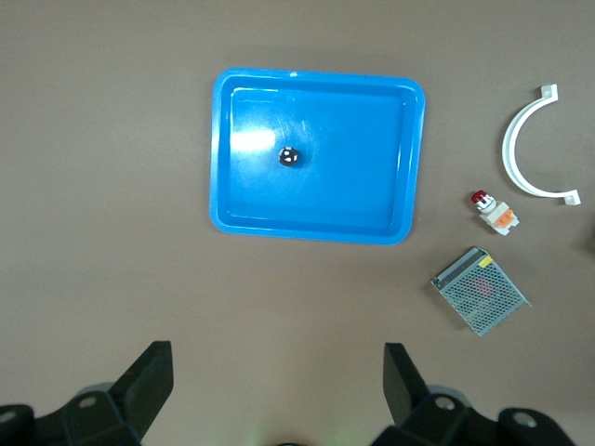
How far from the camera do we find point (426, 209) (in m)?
0.611

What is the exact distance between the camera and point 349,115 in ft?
1.934

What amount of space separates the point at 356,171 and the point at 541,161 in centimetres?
30.7

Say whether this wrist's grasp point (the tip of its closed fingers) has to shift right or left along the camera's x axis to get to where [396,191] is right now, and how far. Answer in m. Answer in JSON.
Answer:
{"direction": "right", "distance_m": 0.171}

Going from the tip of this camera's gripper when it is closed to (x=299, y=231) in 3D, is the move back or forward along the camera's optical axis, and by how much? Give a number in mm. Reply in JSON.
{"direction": "forward", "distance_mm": 433}

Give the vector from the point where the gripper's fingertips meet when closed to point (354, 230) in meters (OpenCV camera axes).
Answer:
(0.102, -0.056, 0.444)

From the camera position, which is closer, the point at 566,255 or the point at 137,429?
the point at 137,429

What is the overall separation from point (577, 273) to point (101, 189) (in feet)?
2.759

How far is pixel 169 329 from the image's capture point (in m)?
0.661

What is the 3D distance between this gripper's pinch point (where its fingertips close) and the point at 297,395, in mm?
569

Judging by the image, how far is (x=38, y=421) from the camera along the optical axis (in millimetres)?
103

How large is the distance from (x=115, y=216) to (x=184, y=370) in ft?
1.014

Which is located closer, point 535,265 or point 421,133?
point 421,133

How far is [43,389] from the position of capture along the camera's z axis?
688 millimetres

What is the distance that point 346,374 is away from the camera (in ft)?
2.178

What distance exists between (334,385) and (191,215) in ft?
1.329

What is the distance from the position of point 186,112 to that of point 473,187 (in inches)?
19.56

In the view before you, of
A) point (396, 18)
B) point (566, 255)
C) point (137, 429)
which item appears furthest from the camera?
point (566, 255)

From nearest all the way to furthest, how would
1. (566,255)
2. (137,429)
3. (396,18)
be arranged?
(137,429) → (396,18) → (566,255)

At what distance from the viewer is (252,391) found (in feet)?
2.216

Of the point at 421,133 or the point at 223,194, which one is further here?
the point at 223,194

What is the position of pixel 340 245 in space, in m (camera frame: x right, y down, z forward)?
(0.070, 0.033, 0.626)

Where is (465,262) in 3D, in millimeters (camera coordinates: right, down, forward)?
(276, 60, 602)

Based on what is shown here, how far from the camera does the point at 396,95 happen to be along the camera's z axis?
573mm

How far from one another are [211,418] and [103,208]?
17.35 inches

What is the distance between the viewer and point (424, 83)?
58.0 cm

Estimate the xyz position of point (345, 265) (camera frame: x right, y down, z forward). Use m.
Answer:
(0.078, 0.067, 0.631)
